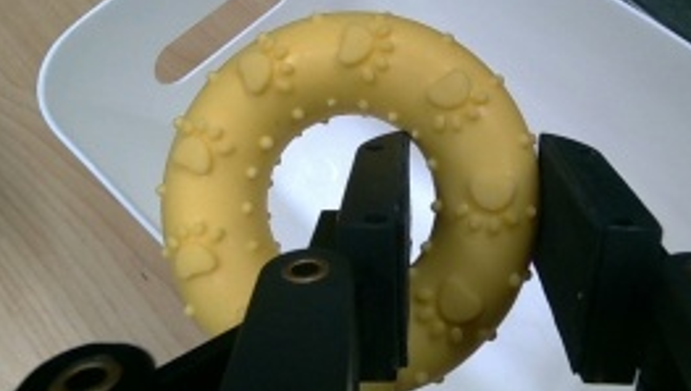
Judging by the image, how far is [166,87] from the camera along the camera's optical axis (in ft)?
0.89

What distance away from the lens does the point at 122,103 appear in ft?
0.84

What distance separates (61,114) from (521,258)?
179 mm

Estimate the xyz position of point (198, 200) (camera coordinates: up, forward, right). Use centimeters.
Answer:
(-0.1, 10.2, -2.4)

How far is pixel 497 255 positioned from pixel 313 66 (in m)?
0.04

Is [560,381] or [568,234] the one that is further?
[560,381]

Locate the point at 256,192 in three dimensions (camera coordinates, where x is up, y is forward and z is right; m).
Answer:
(0.001, 0.103, -0.015)

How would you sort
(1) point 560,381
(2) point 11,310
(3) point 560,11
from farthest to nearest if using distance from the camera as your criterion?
(2) point 11,310 > (1) point 560,381 > (3) point 560,11

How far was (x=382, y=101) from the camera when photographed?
0.316 ft

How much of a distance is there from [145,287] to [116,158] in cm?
10.0

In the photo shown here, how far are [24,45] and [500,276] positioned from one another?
39.9cm

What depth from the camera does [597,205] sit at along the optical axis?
0.243 ft

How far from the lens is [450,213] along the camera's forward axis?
95 mm

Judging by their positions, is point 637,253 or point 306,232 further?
point 306,232

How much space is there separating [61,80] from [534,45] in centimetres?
19.5

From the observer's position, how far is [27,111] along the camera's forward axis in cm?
37.9

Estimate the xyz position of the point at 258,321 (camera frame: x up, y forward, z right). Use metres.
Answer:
(-0.013, 0.064, -0.009)

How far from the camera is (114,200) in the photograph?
35.3 cm

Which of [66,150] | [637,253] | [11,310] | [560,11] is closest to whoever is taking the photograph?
[637,253]

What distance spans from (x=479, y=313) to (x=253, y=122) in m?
0.05

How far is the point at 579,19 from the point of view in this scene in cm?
22.7

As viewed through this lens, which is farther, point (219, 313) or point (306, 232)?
point (306, 232)

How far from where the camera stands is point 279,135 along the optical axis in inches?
4.01
